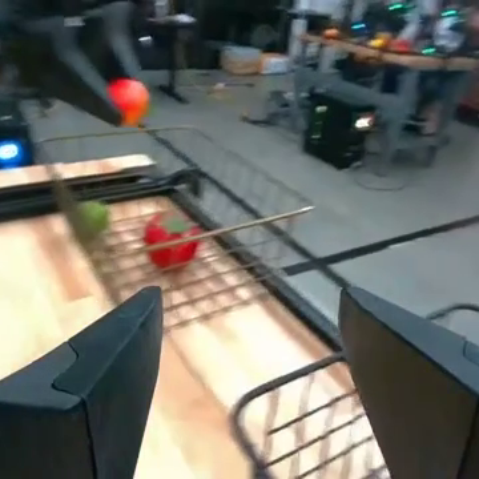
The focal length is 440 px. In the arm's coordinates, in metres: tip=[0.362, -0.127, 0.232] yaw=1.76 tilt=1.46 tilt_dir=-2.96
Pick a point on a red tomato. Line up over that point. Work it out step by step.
Red tomato: at (127, 91)
Where the gripper would land: below the image
Offset right in the image ≈ -0.080 m
Offset up in the image ≈ 0.231 m
Image right, in the arm's axes = (cos(yaw), sin(yaw)) = (cos(1.76), sin(1.76)) = (-0.188, 0.982)
Image up, in the arm's axes = (-sin(yaw), cos(yaw)) = (-0.982, -0.188)
Move = offset right * image right + offset up * image up = -0.080 * (-0.188, 0.982) + 0.231 * (-0.982, -0.188) = (-0.212, -0.122) m
Goal = tip + move = (0.362, -0.127) + (-0.212, -0.122) = (0.150, -0.249) m
Distance to move = sqrt((-0.212)^2 + (-0.122)^2) = 0.245 m
Lined up to begin with (within 0.02 m)? 0.245 >= 0.02, so no
